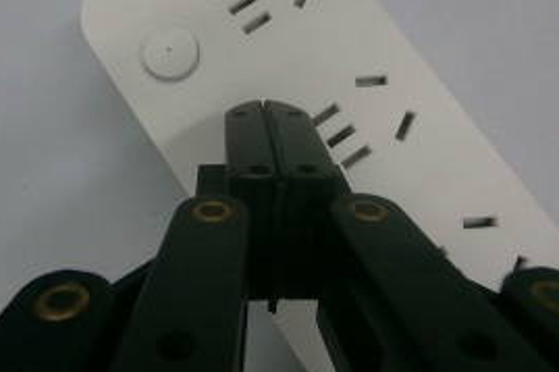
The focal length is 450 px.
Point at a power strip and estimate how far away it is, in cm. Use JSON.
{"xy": [231, 15], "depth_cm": 11.7}
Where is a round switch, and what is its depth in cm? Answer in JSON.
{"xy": [171, 48], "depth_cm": 11.4}
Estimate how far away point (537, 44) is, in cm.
14.3
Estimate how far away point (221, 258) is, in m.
0.064
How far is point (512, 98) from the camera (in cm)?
14.1
